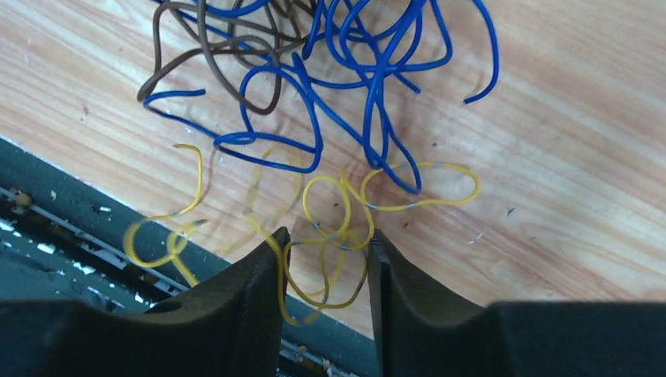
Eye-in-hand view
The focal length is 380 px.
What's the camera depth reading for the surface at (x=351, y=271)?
Around 15.8 cm.
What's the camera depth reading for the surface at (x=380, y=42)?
Around 13.4 cm.
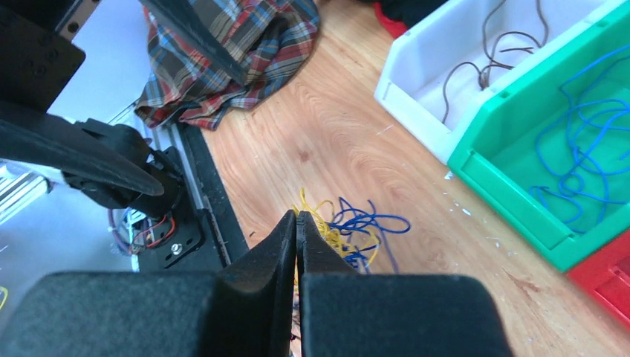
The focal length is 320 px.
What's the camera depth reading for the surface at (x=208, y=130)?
Around 51.5 cm.
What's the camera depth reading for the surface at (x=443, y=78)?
Around 37.2 cm.
